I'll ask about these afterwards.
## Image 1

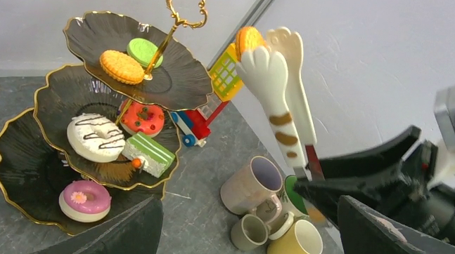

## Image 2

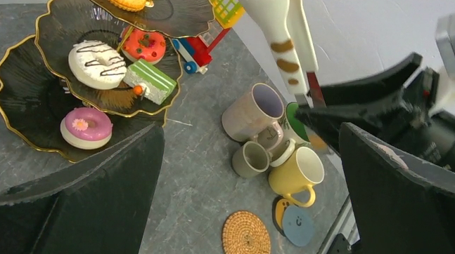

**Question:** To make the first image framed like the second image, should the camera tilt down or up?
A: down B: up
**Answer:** A

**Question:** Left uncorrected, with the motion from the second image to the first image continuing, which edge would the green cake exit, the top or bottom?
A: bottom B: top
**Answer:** A

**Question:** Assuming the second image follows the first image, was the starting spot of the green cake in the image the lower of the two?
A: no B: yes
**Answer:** B

